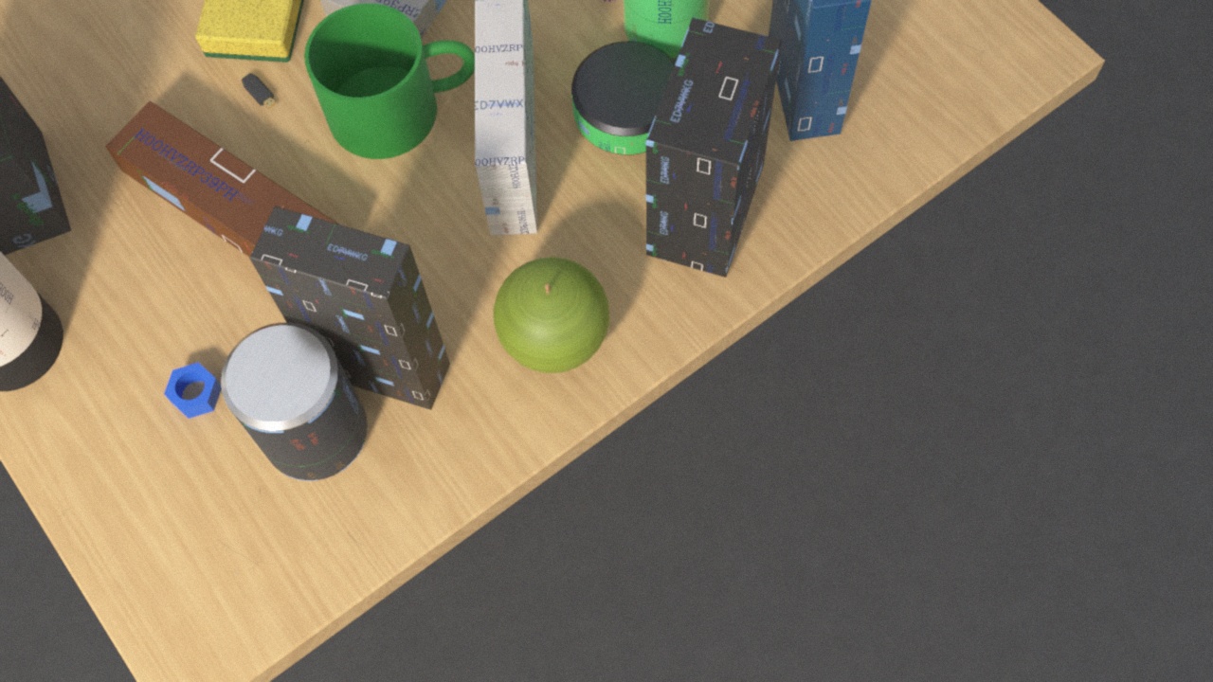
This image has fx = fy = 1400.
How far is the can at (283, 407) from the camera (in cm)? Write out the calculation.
Physical size ≈ 7.0 cm
Edge pixels: (246, 428), (346, 375)
Size in the image = √((346 - 246)² + (428 - 375)²) = 113 px
Depth = focal length · physical size / size in the image = 1400 · 7.0 / 113 = 86.7 cm
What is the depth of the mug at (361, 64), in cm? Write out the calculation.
Physical size ≈ 11.0 cm
Edge pixels: (314, 29), (435, 119)
Size in the image = √((435 - 314)² + (119 - 29)²) = 151 px
Depth = focal length · physical size / size in the image = 1400 · 11.0 / 151 = 102.0 cm
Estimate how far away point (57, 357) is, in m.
1.009
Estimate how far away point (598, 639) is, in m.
1.533
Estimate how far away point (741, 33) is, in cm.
91.4
